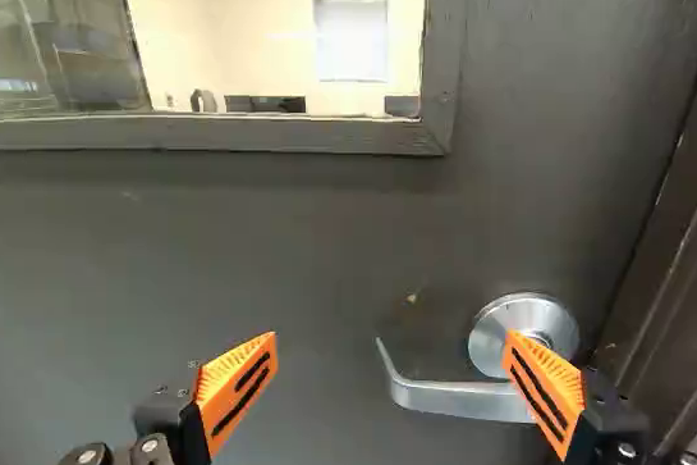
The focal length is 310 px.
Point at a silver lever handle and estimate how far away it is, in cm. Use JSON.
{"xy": [416, 342], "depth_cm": 27.3}
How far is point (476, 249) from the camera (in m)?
0.229
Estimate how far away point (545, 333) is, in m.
0.238
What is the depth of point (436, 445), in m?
0.333
